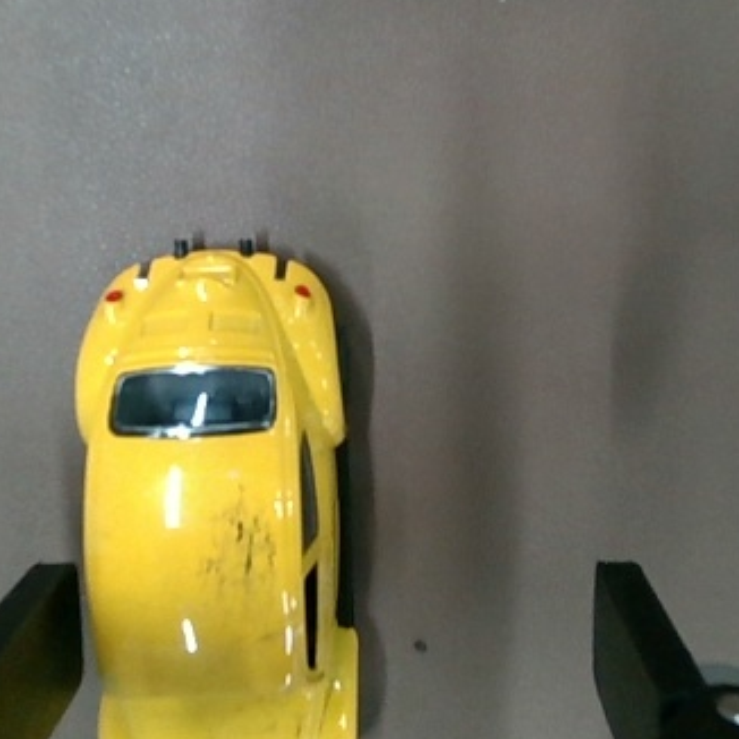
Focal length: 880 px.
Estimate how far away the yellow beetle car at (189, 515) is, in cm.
13.9
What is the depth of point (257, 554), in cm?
13.1
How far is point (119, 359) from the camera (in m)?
0.14
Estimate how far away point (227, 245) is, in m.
0.16
